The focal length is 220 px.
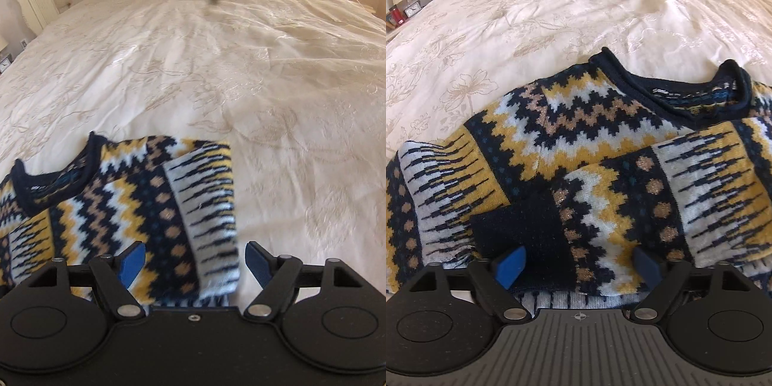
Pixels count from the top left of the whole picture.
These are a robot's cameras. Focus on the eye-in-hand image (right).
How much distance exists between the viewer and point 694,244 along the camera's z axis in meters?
0.13

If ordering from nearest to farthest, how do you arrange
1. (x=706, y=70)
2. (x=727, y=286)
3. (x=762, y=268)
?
1. (x=727, y=286)
2. (x=762, y=268)
3. (x=706, y=70)

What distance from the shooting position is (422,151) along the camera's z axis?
0.515ft

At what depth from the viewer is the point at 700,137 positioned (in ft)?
0.48

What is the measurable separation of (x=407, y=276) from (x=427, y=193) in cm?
7.2

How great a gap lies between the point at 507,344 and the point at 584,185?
0.358ft

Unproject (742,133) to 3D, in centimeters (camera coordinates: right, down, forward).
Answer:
(13.8, -5.2, 14.5)

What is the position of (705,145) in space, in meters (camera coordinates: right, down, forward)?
(0.095, -0.037, 0.145)

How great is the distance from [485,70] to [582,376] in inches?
11.72

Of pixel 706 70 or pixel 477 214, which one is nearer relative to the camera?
pixel 477 214

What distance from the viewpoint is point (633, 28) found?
0.24 m

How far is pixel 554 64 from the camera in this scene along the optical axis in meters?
0.22

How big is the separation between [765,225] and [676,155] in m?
0.09

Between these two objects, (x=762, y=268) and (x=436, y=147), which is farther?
(x=436, y=147)

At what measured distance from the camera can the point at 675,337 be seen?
0.05 m

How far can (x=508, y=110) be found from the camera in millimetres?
177

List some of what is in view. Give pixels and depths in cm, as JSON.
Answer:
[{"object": "small knitted sweater", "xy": [576, 142], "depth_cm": 16.1}]

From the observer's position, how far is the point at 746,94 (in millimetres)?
159
